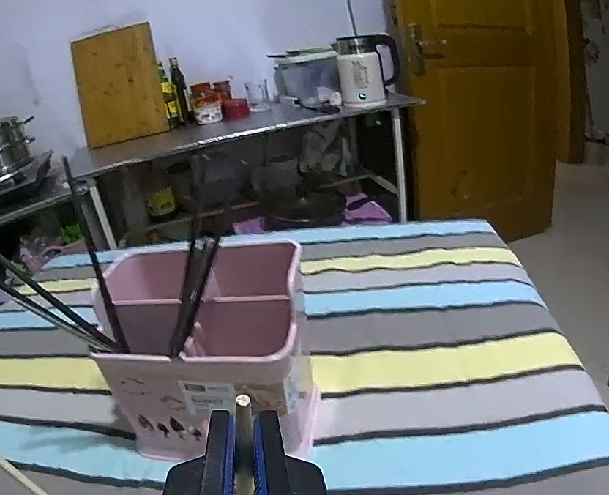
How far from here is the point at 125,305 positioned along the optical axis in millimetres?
308

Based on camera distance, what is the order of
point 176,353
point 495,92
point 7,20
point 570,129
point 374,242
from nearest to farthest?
point 176,353, point 374,242, point 7,20, point 495,92, point 570,129

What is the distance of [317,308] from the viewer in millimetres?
471

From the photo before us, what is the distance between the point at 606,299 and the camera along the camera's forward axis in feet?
5.013

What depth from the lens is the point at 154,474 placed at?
0.299 metres

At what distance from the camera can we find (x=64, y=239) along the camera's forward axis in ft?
4.098

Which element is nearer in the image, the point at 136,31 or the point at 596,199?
the point at 136,31

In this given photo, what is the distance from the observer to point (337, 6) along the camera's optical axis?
5.445 ft

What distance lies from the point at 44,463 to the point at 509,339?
0.435 m

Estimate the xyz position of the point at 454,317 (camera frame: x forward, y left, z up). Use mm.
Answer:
(428, -150, -65)

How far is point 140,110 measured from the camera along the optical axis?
1515mm

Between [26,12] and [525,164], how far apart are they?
2121 mm

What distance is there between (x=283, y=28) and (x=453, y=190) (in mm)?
913

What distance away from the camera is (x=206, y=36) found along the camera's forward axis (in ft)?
5.119

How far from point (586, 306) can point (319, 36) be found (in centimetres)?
147.5

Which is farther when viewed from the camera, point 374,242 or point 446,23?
point 446,23

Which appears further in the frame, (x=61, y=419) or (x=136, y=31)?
(x=136, y=31)

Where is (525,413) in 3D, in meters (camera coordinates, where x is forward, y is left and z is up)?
(0.305, -0.177, -0.120)

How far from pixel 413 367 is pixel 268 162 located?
1.434 meters

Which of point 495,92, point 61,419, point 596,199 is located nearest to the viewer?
point 61,419

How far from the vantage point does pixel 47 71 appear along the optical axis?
1.411 metres

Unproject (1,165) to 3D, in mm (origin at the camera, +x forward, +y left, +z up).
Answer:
(1193, 946, 300)

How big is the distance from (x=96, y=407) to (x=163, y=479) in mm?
120
